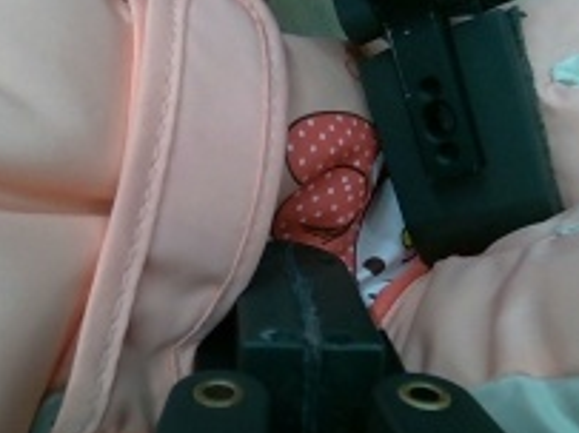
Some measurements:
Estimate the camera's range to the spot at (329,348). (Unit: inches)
3.0 in
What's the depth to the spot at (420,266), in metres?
0.131 m
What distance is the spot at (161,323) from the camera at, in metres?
0.084 m
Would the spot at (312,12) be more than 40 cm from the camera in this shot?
no
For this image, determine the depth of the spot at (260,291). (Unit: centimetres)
8.9 cm
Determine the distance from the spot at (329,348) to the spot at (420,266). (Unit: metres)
0.059 m
